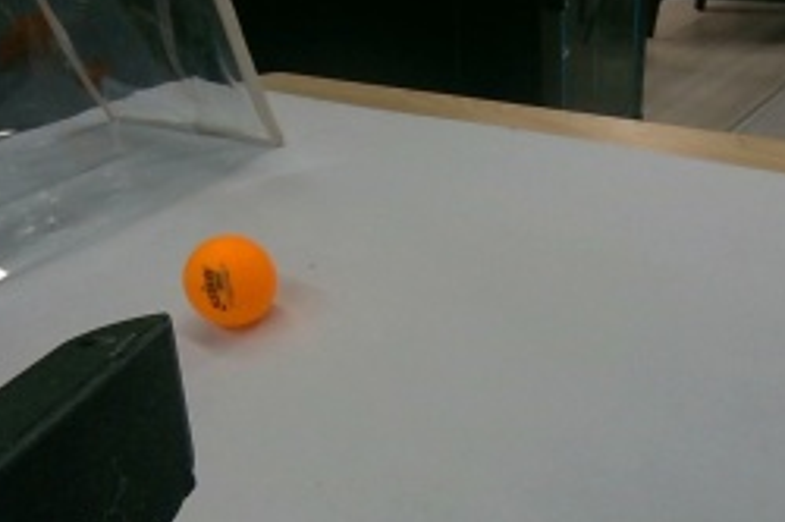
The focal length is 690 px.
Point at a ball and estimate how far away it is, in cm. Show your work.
Location: (227, 281)
Edge pixels: (183, 281), (277, 281)
Apparent size = 277 - 183 = 94 px
Physical size ≈ 3.9 cm
Distance = focal length * physical size / apparent size = 690 * 3.9 / 94 = 28.6 cm
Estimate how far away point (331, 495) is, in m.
0.23
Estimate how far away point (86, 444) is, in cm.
7.0
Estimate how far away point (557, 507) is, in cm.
21.3
